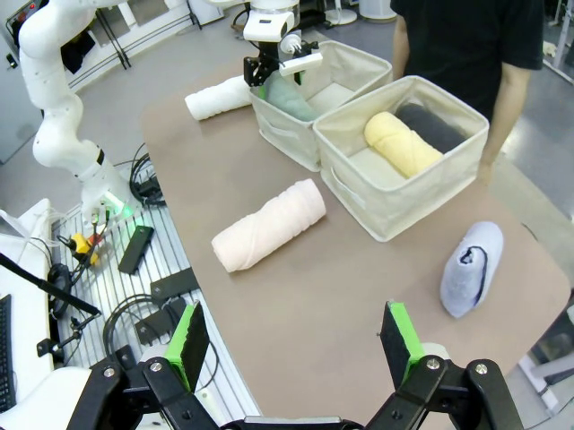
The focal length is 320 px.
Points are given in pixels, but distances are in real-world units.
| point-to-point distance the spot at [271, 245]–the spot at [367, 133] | 13 inches |
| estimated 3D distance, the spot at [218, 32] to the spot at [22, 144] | 115 inches |
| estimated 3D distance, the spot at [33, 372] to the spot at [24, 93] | 153 inches |
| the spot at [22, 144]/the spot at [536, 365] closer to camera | the spot at [536, 365] |
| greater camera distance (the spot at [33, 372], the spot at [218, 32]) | the spot at [218, 32] |
